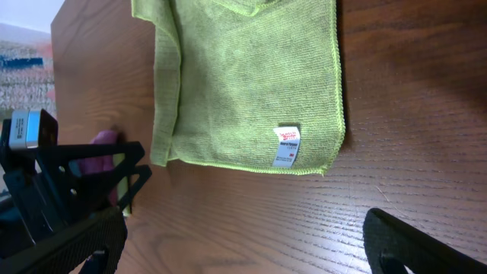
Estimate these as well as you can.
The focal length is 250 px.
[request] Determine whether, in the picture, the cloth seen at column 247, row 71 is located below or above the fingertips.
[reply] Above.
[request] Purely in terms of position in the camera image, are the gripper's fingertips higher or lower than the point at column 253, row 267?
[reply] Higher.
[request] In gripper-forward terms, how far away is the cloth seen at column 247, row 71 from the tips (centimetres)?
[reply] 17.1 centimetres.
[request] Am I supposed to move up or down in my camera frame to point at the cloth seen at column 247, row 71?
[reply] Up.
